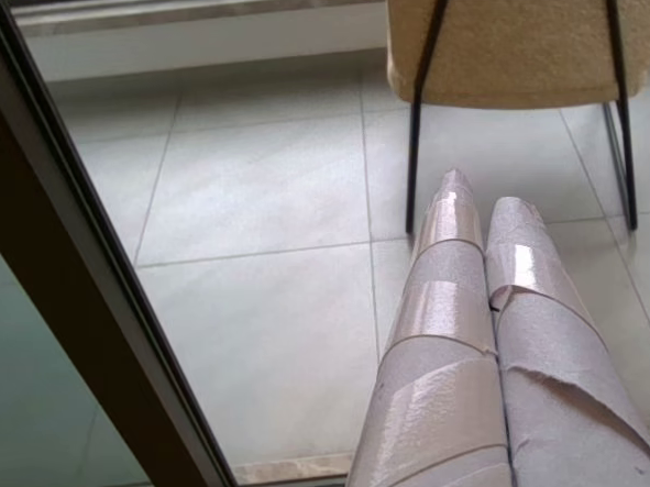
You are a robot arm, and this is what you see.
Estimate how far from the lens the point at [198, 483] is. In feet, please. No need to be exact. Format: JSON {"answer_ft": 4}
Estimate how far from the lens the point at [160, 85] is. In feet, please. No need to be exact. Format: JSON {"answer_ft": 8}
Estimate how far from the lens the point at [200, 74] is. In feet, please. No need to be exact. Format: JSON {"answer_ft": 8}
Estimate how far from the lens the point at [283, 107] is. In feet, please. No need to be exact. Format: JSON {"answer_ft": 7}
